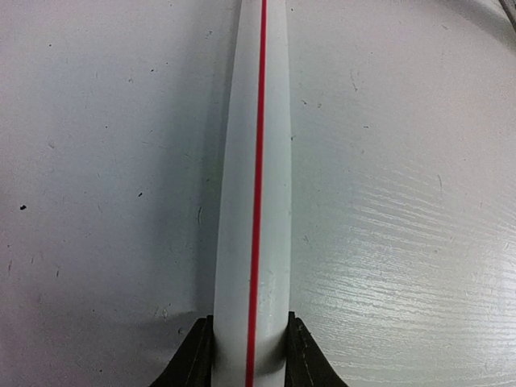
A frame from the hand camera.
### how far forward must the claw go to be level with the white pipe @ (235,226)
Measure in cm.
2.6 centimetres

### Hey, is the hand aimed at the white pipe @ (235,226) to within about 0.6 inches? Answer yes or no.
no

